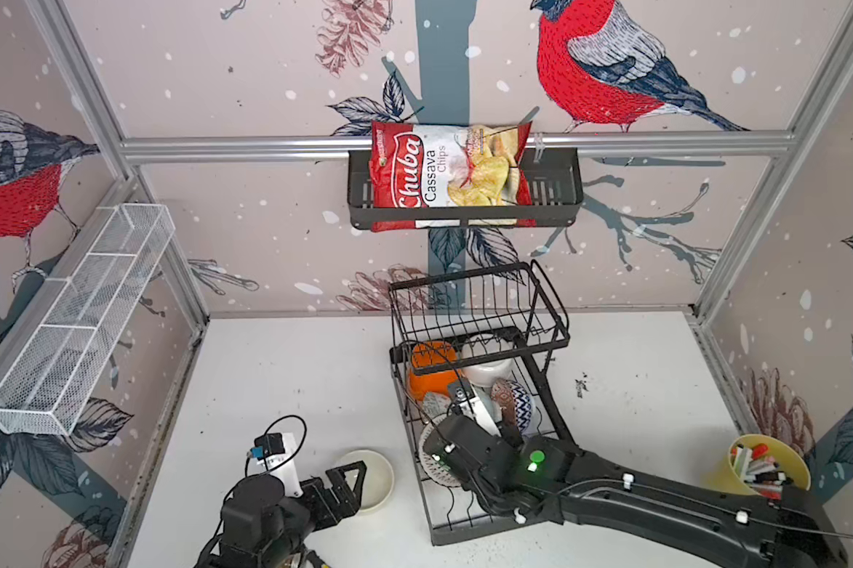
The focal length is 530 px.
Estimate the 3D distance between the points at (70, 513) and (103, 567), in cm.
13.8
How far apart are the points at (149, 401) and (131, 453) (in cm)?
14.2
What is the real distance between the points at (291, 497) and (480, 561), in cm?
35.2
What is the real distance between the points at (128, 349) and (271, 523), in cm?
60.6
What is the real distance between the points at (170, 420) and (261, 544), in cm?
63.0
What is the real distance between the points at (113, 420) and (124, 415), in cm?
3.9
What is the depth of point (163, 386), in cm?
114.9
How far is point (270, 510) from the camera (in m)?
0.586
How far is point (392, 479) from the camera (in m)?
0.899
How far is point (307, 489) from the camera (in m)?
0.688
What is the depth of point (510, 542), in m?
0.888
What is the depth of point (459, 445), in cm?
57.4
